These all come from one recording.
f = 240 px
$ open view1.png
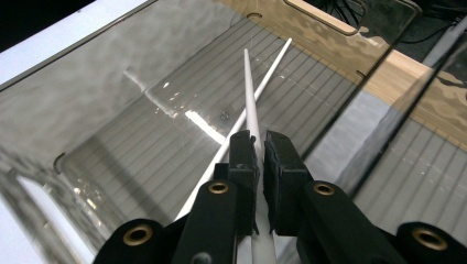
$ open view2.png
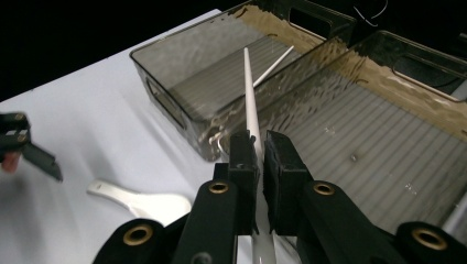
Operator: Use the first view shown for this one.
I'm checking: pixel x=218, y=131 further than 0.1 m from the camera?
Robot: Yes
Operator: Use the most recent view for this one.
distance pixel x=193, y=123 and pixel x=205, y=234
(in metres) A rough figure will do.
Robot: 0.18 m
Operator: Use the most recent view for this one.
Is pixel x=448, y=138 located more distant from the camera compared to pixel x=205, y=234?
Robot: Yes
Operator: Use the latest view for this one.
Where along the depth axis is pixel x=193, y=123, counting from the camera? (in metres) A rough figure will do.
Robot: 0.23 m
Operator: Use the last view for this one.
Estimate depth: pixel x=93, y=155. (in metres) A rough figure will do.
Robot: 0.30 m
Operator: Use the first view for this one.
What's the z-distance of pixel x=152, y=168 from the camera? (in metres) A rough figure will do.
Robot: 0.19 m
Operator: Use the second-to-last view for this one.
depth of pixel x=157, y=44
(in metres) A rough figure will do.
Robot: 0.20 m
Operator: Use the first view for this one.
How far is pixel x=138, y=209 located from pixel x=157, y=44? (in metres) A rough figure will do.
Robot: 0.14 m
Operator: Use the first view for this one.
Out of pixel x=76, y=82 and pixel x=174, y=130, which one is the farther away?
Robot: Pixel x=174, y=130
